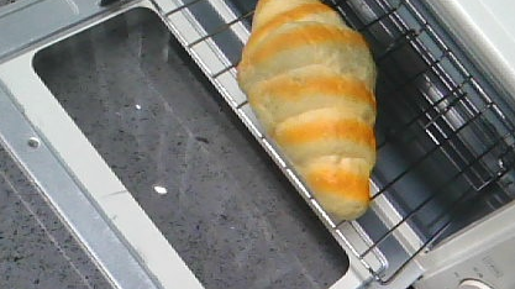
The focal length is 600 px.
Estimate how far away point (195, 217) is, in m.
0.404
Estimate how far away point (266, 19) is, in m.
0.352
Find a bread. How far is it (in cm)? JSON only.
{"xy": [308, 67], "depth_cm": 33.1}
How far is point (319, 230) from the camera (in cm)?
43.6
